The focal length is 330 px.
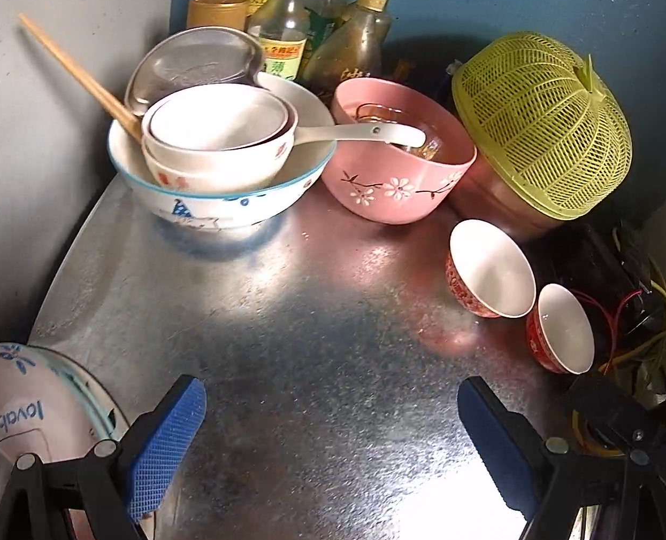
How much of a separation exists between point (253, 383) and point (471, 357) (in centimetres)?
20.3

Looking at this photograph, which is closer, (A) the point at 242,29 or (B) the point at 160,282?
(B) the point at 160,282

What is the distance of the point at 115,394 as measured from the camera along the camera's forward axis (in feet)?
0.63

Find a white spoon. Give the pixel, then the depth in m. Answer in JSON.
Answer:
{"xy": [363, 133], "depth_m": 0.236}

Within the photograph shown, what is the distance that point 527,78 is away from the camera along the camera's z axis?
0.23 meters

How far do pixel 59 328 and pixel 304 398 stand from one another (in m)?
0.21

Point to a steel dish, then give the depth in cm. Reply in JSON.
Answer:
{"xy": [192, 67], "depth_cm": 23.7}

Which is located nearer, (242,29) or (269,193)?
(269,193)

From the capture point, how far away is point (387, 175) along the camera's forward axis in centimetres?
27.3

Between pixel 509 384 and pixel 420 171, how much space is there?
0.747 feet

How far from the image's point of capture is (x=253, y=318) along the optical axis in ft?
0.84

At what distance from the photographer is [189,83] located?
249 millimetres

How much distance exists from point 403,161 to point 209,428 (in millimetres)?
254

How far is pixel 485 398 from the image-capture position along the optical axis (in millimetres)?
89

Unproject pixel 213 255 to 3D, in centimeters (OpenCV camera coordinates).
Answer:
(-10.5, -1.4, 27.6)

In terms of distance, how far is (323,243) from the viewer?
0.32 m

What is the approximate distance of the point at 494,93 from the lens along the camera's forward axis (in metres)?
0.26

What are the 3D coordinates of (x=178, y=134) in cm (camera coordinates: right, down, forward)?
(-12.6, -11.2, 23.2)

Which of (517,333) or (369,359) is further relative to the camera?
(517,333)
